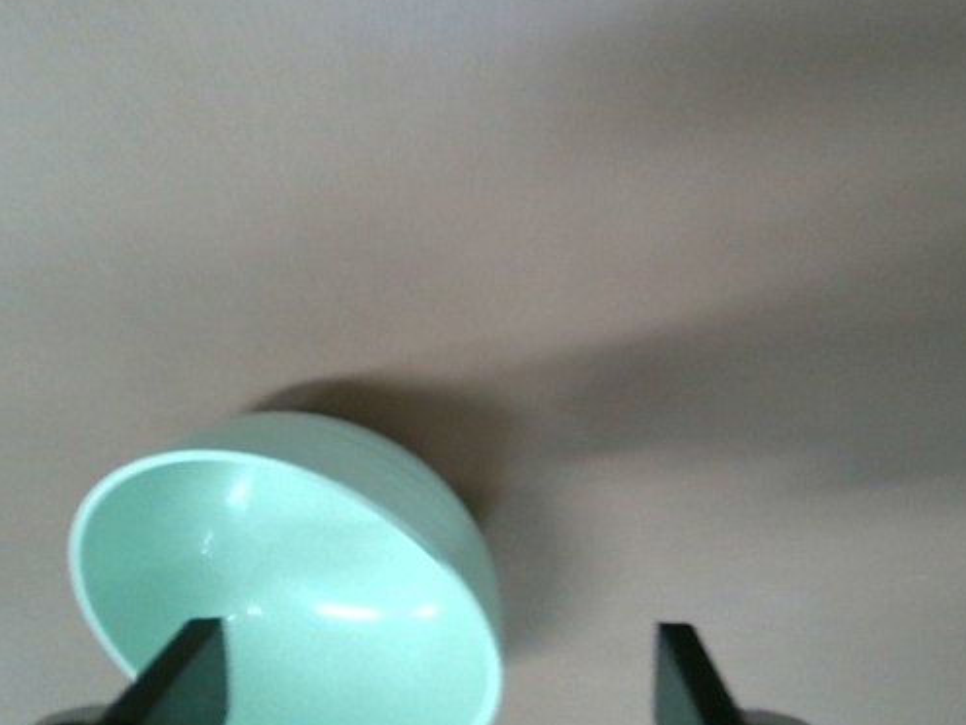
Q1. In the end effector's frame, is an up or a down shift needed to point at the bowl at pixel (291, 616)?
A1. down

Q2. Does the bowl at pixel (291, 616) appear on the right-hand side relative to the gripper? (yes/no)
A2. no

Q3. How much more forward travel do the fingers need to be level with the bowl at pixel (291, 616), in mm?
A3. approximately 99 mm

